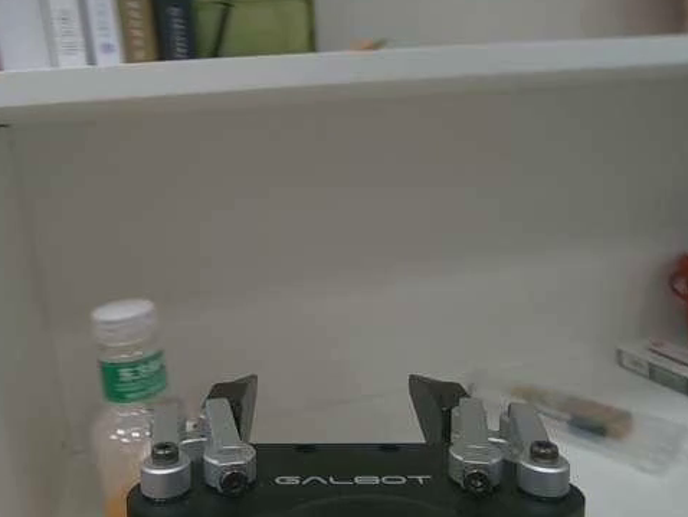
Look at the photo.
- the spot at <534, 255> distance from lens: 68 centimetres.
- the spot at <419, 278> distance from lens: 64 centimetres.
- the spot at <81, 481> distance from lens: 52 centimetres.
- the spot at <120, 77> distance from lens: 29 centimetres.
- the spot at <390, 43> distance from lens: 58 centimetres.
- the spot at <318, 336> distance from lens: 62 centimetres.
